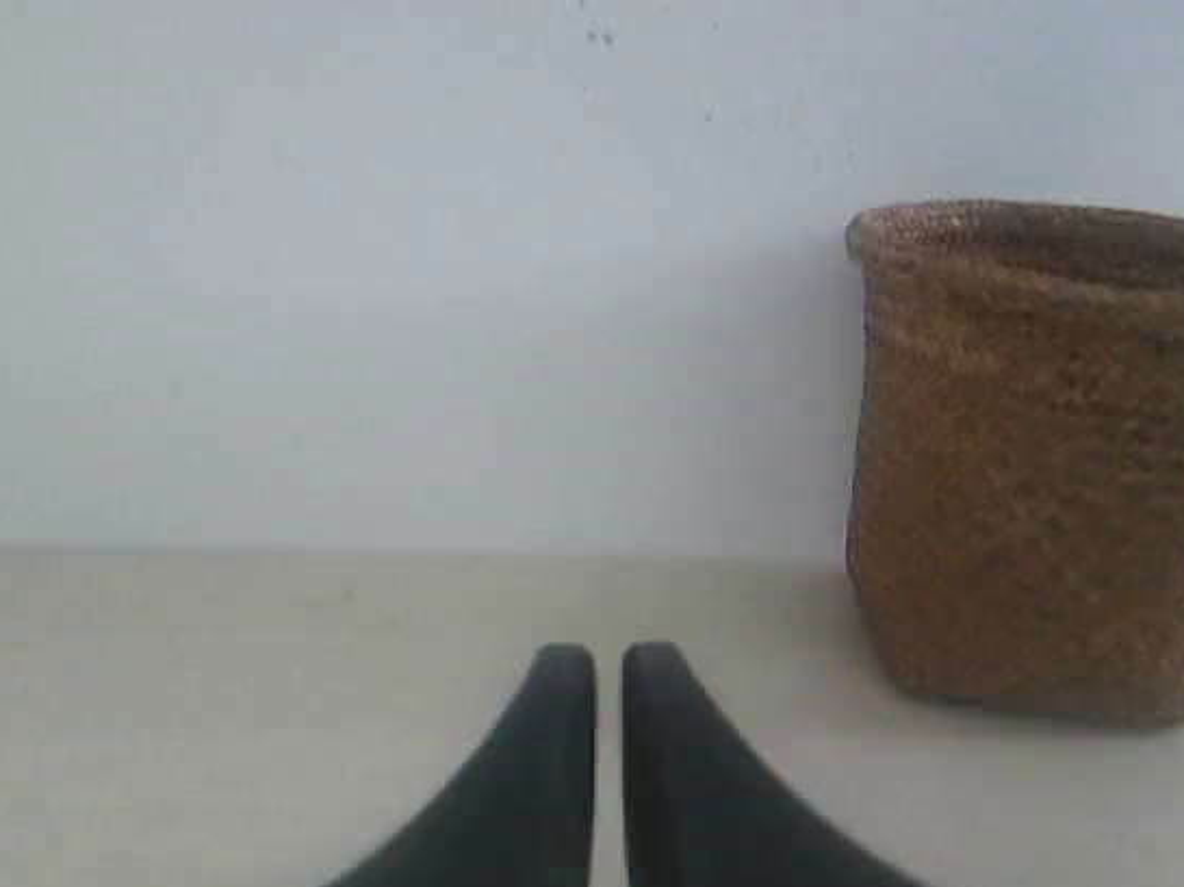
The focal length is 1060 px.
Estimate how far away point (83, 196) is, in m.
0.619
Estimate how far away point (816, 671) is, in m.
0.591
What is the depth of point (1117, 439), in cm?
47.4
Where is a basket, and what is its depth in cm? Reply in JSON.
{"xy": [1063, 456], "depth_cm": 48.8}
